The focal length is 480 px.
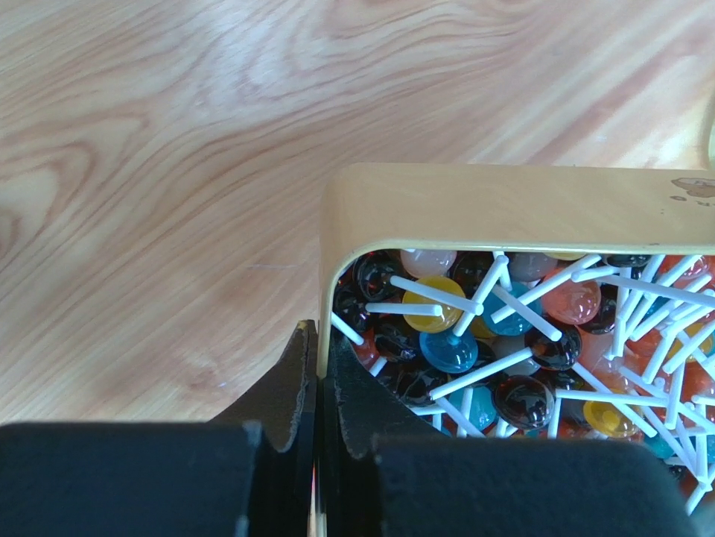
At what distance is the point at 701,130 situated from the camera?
1.065ft

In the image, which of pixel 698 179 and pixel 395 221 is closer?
pixel 395 221

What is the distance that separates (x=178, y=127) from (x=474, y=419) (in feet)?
0.424

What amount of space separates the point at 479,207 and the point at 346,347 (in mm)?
47

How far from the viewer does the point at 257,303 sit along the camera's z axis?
19.0cm

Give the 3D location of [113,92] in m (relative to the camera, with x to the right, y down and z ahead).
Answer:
(-0.071, -0.051, 0.136)

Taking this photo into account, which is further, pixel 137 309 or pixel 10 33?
pixel 137 309

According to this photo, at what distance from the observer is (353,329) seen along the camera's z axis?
0.463ft

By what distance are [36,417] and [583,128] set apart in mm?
279

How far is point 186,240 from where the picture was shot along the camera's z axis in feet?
0.540

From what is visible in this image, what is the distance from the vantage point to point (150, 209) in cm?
15.4

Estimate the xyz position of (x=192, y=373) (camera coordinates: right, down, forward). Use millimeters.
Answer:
(-65, 41, 186)

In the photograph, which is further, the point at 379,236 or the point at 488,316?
the point at 488,316

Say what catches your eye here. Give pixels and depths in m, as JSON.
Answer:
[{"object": "yellow box", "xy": [534, 206], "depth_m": 0.123}]

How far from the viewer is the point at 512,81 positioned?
22.0 centimetres

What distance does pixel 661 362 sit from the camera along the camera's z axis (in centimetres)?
15.0

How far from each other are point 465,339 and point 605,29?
7.34 inches

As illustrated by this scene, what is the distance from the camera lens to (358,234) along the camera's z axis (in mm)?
106
